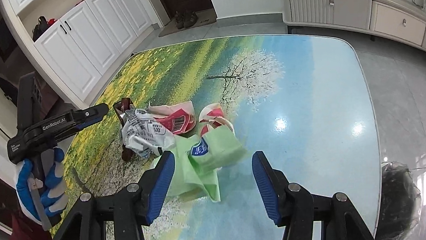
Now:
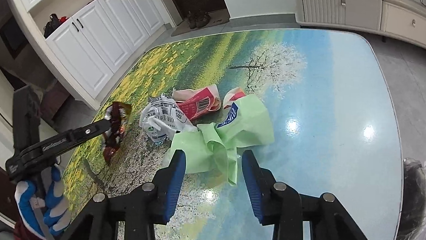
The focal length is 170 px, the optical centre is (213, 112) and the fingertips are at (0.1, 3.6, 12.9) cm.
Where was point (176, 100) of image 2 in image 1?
[154, 114]
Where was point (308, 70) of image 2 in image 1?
[285, 80]
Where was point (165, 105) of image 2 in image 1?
[142, 122]
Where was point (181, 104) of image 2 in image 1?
[157, 119]
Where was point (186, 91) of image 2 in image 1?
[162, 107]
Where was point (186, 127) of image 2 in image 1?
[166, 140]
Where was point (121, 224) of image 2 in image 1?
[109, 224]
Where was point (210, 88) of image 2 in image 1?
[185, 106]
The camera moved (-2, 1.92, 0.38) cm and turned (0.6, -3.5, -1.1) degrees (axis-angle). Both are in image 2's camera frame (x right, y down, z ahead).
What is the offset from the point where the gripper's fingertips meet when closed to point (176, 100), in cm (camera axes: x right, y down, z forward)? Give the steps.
Same point in image 1: (154, 114)
Lens distortion: small
With the camera's turn undone = (154, 114) rotated by (-0.6, 3.5, 1.1) degrees = (165, 115)
Parallax in y = 115 − 100 = 15 px
Pixels from centre = 115 − 112 = 3 px
Depth = (focal length × move down − pixels from centre × move ahead) / parallax = (170 × 1.92 − 3 × 0.38) / 15 = (326.4 − 1.14) / 15 = 325.26 / 15 = 21.7 cm
Right of the camera = (x − centre x) × depth / focal length = (176 − 213) × 21.7 / 170 = -4.7 cm
Down from the camera = (y − centre y) × depth / focal length = (100 − 112) × 21.7 / 170 = -1.5 cm
From the fingertips = (right, down, depth) − fingertips = (-4.7, -1.5, 21.7) − (0.1, 3.6, 12.9) = (-4.8, -5.1, 8.8) cm
Between the fingers? no
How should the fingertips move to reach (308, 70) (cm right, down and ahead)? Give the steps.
Same point in image 1: (285, 80)
Lens distortion: too large to triangulate
Estimated depth ≈ 20.8 cm
Right of the camera ≈ 13.4 cm
Down from the camera ≈ -5.8 cm
From the fingertips = (right, down, depth) − fingertips = (13.4, -5.8, 20.8) − (0.1, 3.6, 12.9) = (13.3, -9.4, 7.9) cm
Between the fingers? no
